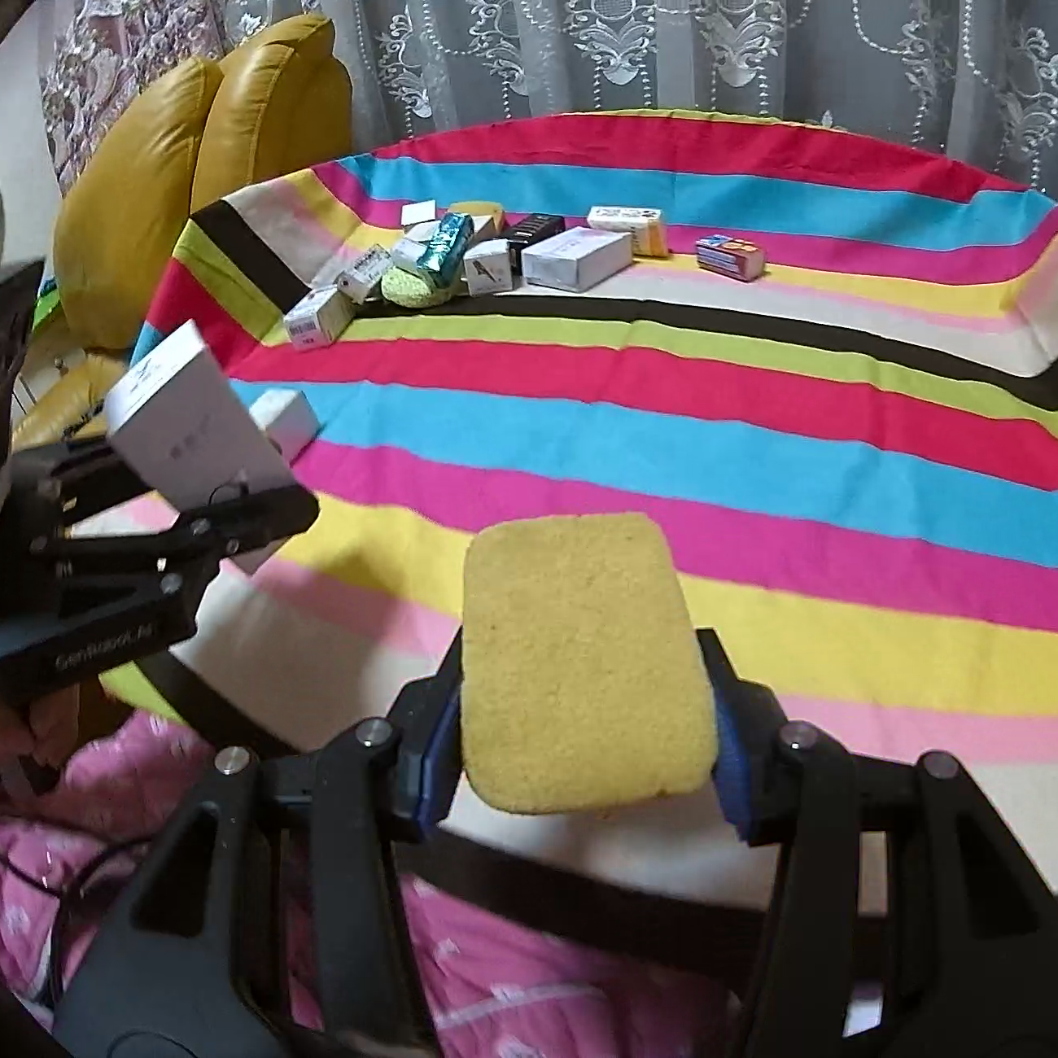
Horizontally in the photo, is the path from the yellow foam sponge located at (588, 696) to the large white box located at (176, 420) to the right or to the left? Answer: left
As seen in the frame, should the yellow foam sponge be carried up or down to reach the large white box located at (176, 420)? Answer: up
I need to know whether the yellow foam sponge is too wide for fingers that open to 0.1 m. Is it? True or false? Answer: false
